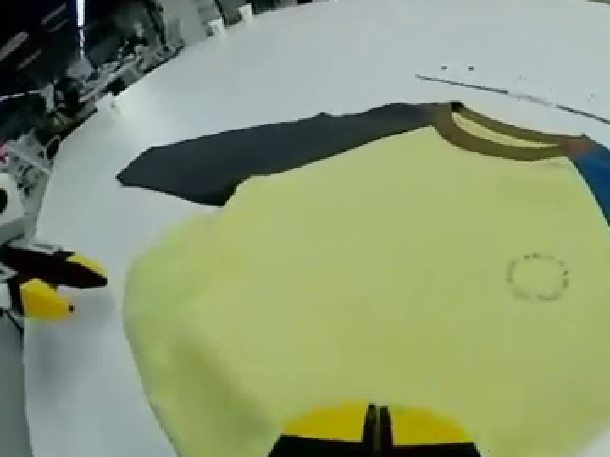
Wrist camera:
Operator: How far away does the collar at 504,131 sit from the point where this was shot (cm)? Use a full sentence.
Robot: The collar at 504,131 lies at roughly 24.4 centimetres from the camera.
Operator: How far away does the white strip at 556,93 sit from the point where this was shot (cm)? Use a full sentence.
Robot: The white strip at 556,93 lies at roughly 26.6 centimetres from the camera.
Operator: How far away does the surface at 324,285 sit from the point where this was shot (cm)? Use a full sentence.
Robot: The surface at 324,285 lies at roughly 19.9 centimetres from the camera.
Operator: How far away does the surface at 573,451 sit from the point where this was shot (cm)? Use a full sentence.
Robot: The surface at 573,451 lies at roughly 8.8 centimetres from the camera.
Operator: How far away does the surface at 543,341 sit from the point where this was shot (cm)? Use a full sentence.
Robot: The surface at 543,341 lies at roughly 13.0 centimetres from the camera.
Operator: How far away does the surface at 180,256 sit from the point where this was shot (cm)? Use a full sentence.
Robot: The surface at 180,256 lies at roughly 25.3 centimetres from the camera.
